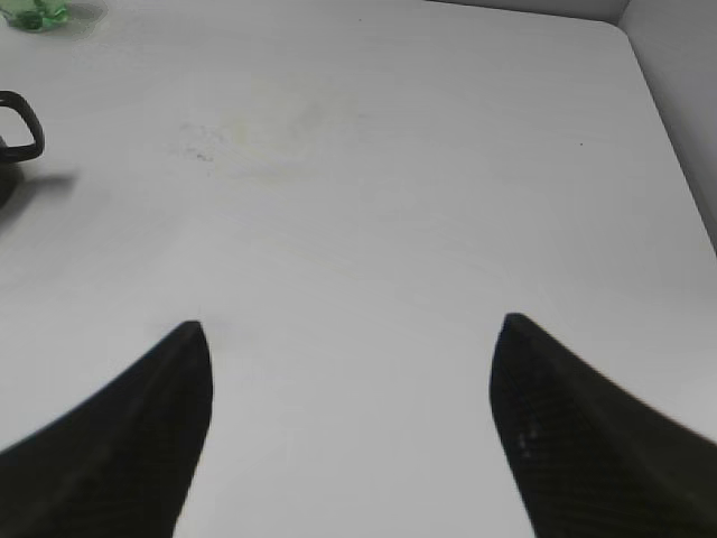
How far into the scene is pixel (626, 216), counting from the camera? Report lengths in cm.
Maybe 43.4 cm.
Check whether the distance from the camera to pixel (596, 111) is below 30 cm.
No
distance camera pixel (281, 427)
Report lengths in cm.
The camera is 31.2 cm from pixel (281, 427).
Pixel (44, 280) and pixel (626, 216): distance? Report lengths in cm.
Roughly 42.2 cm in a straight line.
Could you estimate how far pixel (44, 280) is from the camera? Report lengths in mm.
Depth: 358 mm.
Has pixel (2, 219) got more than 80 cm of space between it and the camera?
No
